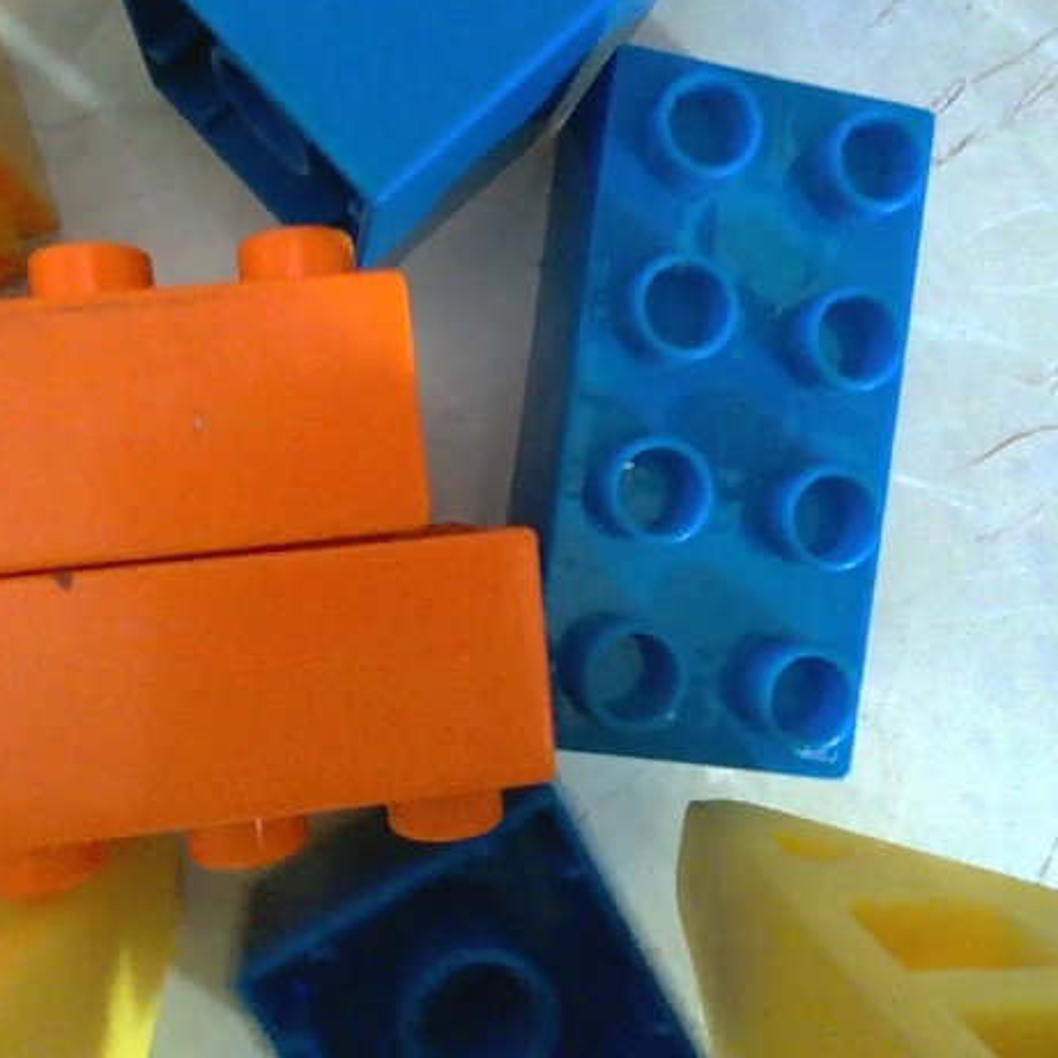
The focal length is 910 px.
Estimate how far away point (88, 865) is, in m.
0.07
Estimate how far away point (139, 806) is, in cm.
6.3
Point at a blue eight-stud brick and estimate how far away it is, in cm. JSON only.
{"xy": [734, 392], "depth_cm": 8.1}
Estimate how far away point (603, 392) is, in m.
0.08
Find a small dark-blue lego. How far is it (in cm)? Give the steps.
Pixel: (468, 964)
Edge pixels: (244, 921), (626, 921)
Apparent size = 626 − 244 = 382 px
Actual size ≈ 3.5 cm
Depth = focal length × actual size ÷ apparent size = 910 × 3.5 ÷ 382 = 8.3 cm
